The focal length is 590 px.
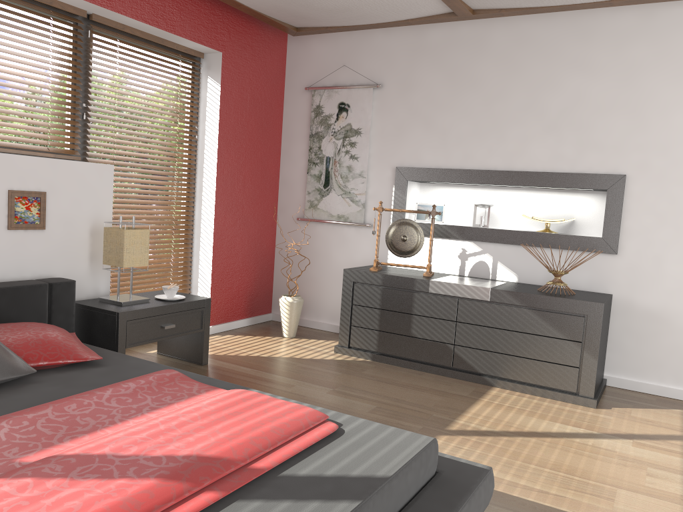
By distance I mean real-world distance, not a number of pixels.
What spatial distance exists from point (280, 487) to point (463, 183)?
10.5 ft

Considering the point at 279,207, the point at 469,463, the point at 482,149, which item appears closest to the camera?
the point at 469,463

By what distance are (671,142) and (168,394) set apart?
10.7 feet

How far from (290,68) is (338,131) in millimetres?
740

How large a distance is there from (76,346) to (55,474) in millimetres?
1175

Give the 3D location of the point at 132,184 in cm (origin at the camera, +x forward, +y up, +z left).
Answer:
(398, 48, 141)

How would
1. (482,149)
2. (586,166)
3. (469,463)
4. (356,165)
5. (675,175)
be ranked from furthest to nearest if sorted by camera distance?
(356,165)
(482,149)
(586,166)
(675,175)
(469,463)

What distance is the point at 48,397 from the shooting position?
2.12m

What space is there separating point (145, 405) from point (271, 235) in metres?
3.13

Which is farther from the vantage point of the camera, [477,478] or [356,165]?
[356,165]

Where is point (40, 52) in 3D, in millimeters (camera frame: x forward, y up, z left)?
(3328, 1146, 1694)

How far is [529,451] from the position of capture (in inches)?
107

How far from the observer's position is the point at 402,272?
4214 millimetres

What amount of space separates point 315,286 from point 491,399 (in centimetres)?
197

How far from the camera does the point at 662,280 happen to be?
3.69 metres

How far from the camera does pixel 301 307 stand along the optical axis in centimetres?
456

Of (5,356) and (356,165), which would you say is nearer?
(5,356)

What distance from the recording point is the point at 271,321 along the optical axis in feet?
16.9

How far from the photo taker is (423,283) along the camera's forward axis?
12.7 ft

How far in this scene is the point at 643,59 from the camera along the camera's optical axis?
369cm

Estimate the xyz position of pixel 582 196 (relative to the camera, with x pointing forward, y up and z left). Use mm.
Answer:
(4134, 417, -1685)

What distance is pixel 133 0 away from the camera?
142 inches

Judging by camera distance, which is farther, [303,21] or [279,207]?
[279,207]
